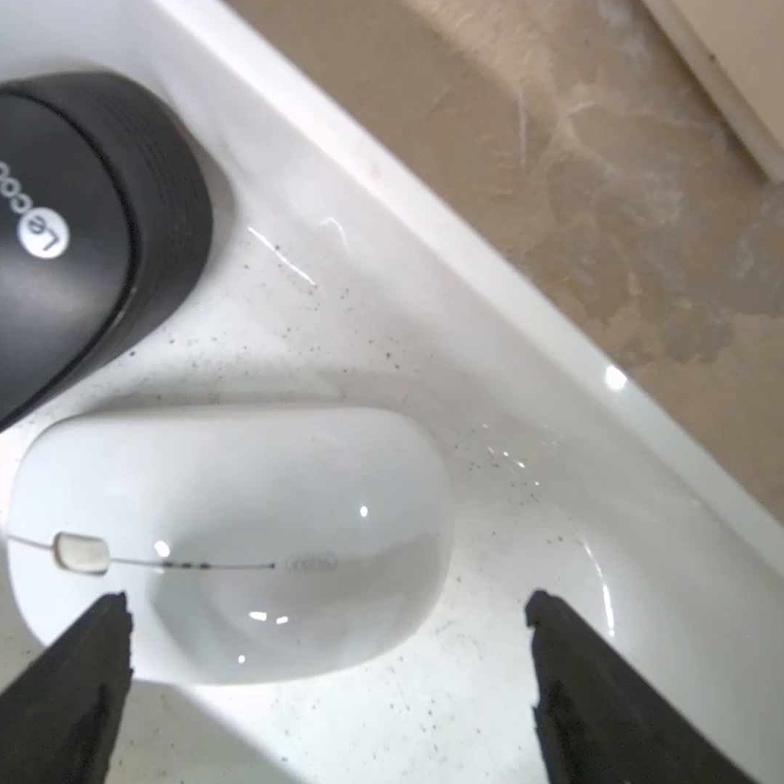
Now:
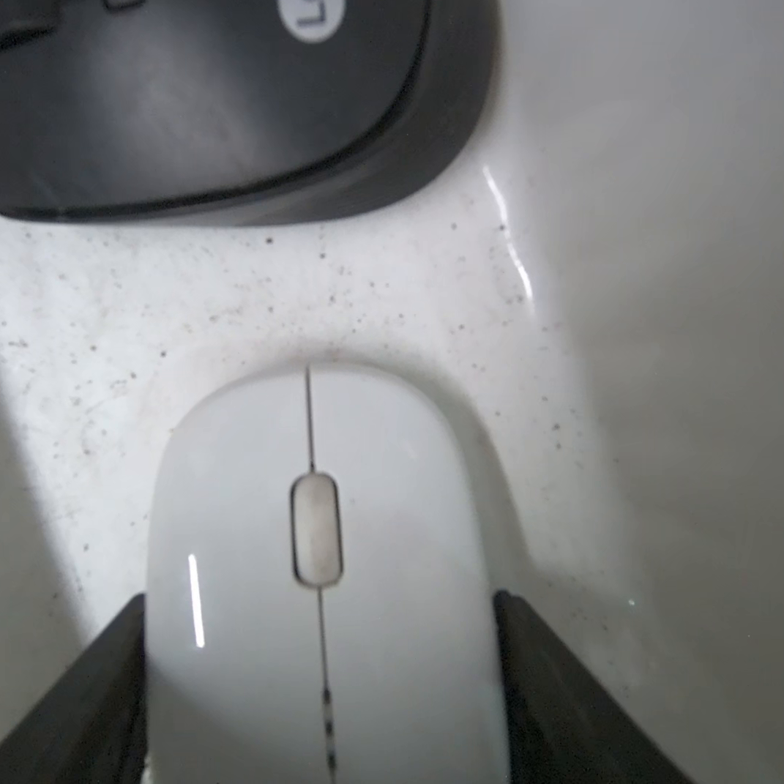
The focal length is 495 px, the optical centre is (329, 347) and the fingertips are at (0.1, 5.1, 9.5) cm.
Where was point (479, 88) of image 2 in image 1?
[198, 194]
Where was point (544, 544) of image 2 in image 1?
[423, 434]
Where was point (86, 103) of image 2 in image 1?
out of view
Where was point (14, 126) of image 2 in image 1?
out of view
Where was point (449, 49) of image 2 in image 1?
[154, 194]
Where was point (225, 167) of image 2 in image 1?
[64, 346]
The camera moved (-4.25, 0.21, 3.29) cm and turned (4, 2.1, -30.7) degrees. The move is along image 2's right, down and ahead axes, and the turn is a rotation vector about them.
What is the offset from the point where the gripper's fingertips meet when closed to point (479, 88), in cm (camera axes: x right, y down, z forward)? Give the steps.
Same point in image 1: (198, 194)
Lens distortion: small
With the camera's turn undone = (198, 194) rotated by (-4, -2.1, 30.7) degrees = (269, 180)
Parallax in x = 269 - 479 = -210 px
Pixels from centre = 269 - 329 = -60 px
Depth = (focal length * move right - pixels from centre * move ahead) / parallax = (495 * (-4.25) - (-60) * 3.29) / (-210) = (-2103.75 - (-197.4)) / (-210) = -1906.35 / (-210) = 9.1 cm
Right of the camera ~ 2.8 cm
Down from the camera ~ -4.4 cm
Offset = (right, down, depth) - fingertips = (2.8, -4.4, 9.1) - (0.1, 5.1, 9.5) = (2.7, -9.5, -0.4) cm
If I closed now, would that point be between the fingertips? no
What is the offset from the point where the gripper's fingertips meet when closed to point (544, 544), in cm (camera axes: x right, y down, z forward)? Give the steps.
Same point in image 1: (423, 434)
Lens distortion: small
With the camera's turn undone = (423, 434) rotated by (-4, -2.1, 30.7) degrees = (339, 500)
Parallax in x = 339 - 544 = -205 px
Pixels from centre = 339 - 329 = 10 px
Depth = (focal length * move right - pixels from centre * move ahead) / parallax = (495 * (-4.25) - 10 * 3.29) / (-205) = (-2103.75 - 32.9) / (-205) = -2136.65 / (-205) = 10.4 cm
Right of the camera ~ 4.5 cm
Down from the camera ~ 3.9 cm
Offset = (right, down, depth) - fingertips = (4.5, 3.9, 10.4) - (0.1, 5.1, 9.5) = (4.4, -1.2, 0.9) cm
If I closed now, would that point be between the fingertips? maybe
